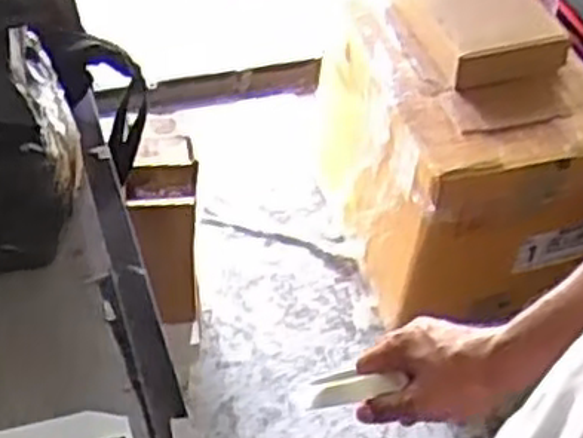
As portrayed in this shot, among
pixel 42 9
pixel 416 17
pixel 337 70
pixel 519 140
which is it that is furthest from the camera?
pixel 337 70

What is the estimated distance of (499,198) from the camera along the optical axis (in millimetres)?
1577

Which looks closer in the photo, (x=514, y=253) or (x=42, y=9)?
(x=42, y=9)

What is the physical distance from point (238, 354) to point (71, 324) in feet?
3.247

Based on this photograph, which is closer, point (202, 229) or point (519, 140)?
point (519, 140)

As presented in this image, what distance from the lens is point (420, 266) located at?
160.5 centimetres

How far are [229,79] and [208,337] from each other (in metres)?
0.664

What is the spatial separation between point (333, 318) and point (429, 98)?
0.483 metres

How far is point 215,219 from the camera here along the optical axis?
6.584 feet

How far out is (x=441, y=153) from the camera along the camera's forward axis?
1529 millimetres

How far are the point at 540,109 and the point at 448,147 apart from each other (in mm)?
191

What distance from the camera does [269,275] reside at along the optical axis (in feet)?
6.268

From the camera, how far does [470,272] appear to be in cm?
168.0

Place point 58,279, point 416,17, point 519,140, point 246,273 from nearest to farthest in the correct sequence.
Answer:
point 58,279 → point 519,140 → point 416,17 → point 246,273

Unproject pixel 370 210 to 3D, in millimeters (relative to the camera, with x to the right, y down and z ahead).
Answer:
(154, -18, 1933)

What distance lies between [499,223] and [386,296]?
0.941 ft

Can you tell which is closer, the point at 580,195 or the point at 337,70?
the point at 580,195

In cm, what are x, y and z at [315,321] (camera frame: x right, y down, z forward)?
(4.4, 19.4, 184.3)

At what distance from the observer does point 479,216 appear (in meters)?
1.586

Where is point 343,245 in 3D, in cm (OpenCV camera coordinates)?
(10.2, 5.3, 195.1)

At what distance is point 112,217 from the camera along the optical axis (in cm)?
91.9

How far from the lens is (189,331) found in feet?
5.364

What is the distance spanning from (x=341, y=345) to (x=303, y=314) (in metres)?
0.097
